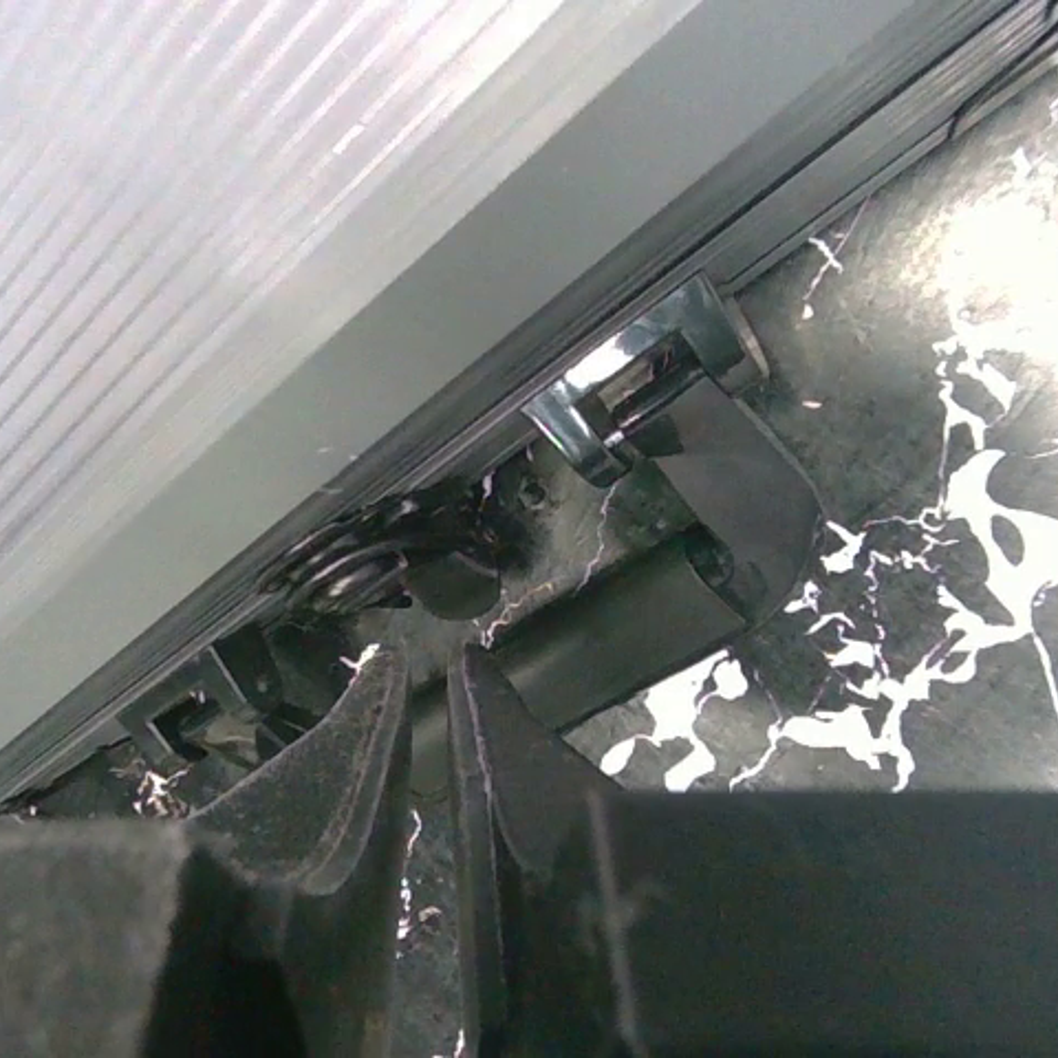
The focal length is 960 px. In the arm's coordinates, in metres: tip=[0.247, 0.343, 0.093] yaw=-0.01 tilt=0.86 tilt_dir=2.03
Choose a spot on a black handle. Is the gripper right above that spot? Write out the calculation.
Black handle: at (607, 631)
Where the gripper would land: (561, 595)
Error right in the picture ≈ 0.011 m
Error up in the picture ≈ -0.006 m
Picture right, in the arm's axes = (cos(yaw), sin(yaw)) = (cos(-0.01), sin(-0.01)) = (1.000, -0.010)
Picture up, in the arm's axes = (-sin(yaw), cos(yaw)) = (0.010, 1.000)
Move = error right · picture right + error up · picture up = 0.011 · (1.000, -0.010) + (-0.006) · (0.010, 1.000) = (0.011, -0.006) m
New position = tip + move = (0.247, 0.343) + (0.011, -0.006) = (0.258, 0.337) m
Distance to move = √(0.011² + (-0.006)²) = 0.013 m
Lined up (within 0.02 m)? 0.013 < 0.02, so yes
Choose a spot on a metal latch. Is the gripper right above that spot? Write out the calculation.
Metal latch: at (633, 389)
Where the gripper would land: (561, 595)
Error right in the picture ≈ 0.024 m
Error up in the picture ≈ 0.041 m
Picture right, in the arm's axes = (cos(yaw), sin(yaw)) = (cos(-0.01), sin(-0.01)) = (1.000, -0.010)
Picture up, in the arm's axes = (-sin(yaw), cos(yaw)) = (0.010, 1.000)
Move = error right · picture right + error up · picture up = 0.024 · (1.000, -0.010) + 0.041 · (0.010, 1.000) = (0.024, 0.041) m
New position = tip + move = (0.247, 0.343) + (0.024, 0.041) = (0.271, 0.384) m
Distance to move = √(0.024² + 0.041²) = 0.048 m
Lined up (within 0.02 m)? 0.048 ≥ 0.02, so no
